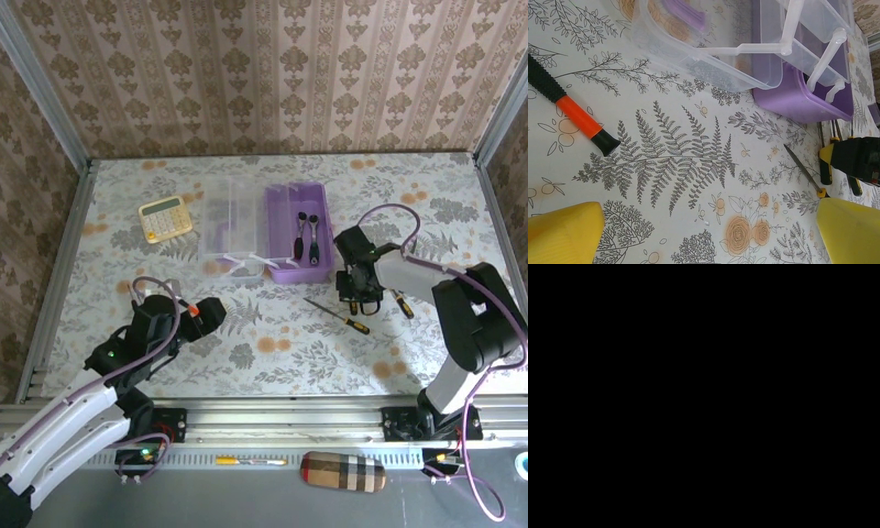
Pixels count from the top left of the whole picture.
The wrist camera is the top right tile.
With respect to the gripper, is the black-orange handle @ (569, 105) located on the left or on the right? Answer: Left.
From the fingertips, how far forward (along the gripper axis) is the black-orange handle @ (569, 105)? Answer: Around 6.7 centimetres to go.
